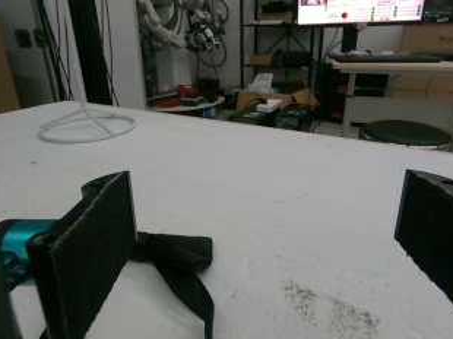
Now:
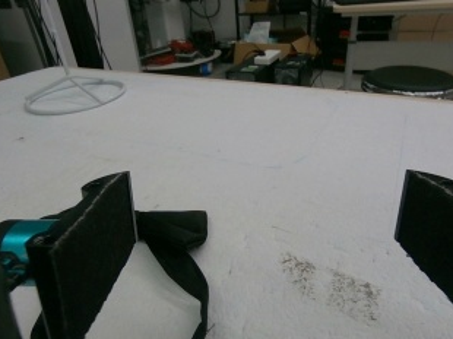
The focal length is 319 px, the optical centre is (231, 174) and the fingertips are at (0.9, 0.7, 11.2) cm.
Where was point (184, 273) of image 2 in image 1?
[190, 293]
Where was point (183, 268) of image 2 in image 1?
[189, 287]
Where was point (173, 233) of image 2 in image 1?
[180, 253]
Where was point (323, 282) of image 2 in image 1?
[324, 310]
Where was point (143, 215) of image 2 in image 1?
[152, 236]
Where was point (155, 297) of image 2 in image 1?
[160, 315]
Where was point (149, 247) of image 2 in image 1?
[157, 268]
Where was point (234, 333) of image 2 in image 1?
out of view
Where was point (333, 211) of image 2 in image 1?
[334, 244]
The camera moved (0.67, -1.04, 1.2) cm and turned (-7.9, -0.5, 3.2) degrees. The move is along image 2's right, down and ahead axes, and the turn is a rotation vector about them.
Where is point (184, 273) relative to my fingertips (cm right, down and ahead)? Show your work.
Match in image 1: (190, 293)
Lens distortion: small
With the camera's turn undone = (190, 293) rotated by (7.9, 0.5, -3.2) degrees = (200, 247)
Shift in y = 247 - 273 = -26 px
Pixels from centre = 247 - 174 = 73 px
Depth = (focal length × move down - pixels from centre × move ahead) / shift = (319 × (-1.04) - 73 × 1.2) / (-26) = (-331.76 - 87.6) / (-26) = -419.36 / (-26) = 16.1 cm
Right of the camera = (x - centre x) × depth / focal length = (184 - 231) × 16.1 / 319 = -2.4 cm
Down from the camera = (y - centre y) × depth / focal length = (273 - 174) × 16.1 / 319 = 5.0 cm
From the fingertips = (right, down, depth) - fingertips = (-2.4, 5.0, 16.1) - (0.9, 0.7, 11.2) = (-3.3, 4.3, 4.9) cm
Between the fingers? no
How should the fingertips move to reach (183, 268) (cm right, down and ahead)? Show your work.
Match in image 1: (189, 287)
Lens distortion: small
With the camera's turn undone = (189, 287) rotated by (7.9, 0.5, -3.2) degrees = (198, 241)
Shift in y = 241 - 268 = -27 px
Pixels from centre = 241 - 174 = 67 px
Depth = (focal length × move down - pixels from centre × move ahead) / shift = (319 × (-1.04) - 67 × 1.2) / (-27) = (-331.76 - 80.4) / (-27) = -412.16 / (-27) = 15.3 cm
Right of the camera = (x - centre x) × depth / focal length = (183 - 231) × 15.3 / 319 = -2.3 cm
Down from the camera = (y - centre y) × depth / focal length = (268 - 174) × 15.3 / 319 = 4.5 cm
From the fingertips = (right, down, depth) - fingertips = (-2.3, 4.5, 15.3) - (0.9, 0.7, 11.2) = (-3.2, 3.8, 4.1) cm
Between the fingers? no
